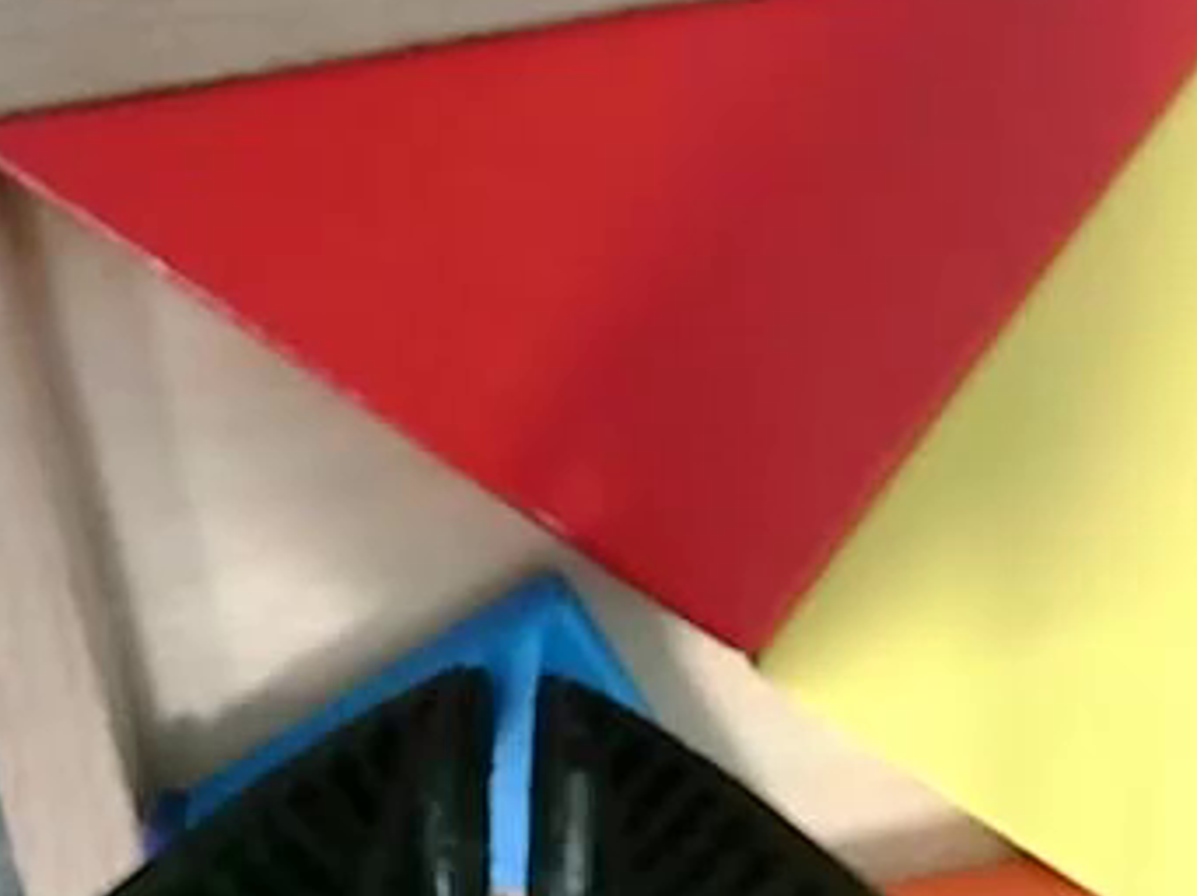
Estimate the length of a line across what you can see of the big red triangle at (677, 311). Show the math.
True size ≈ 4.8 cm
Endpoints: (628, 16), (733, 641)
Size in pixels = √((733 - 628)² + (641 - 16)²) = 634 px
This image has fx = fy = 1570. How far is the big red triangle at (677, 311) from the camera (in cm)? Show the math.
Distance from the camera = focal length × true size / size in pixels = 1570 × 4.8 / 634 = 11.9 cm
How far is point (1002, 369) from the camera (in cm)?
12.0
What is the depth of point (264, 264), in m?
0.11
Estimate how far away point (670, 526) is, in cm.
12.0
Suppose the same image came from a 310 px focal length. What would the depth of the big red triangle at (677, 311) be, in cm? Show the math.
Distance from the camera = focal length × true size / size in pixels = 310 × 4.8 / 634 = 2.3 cm
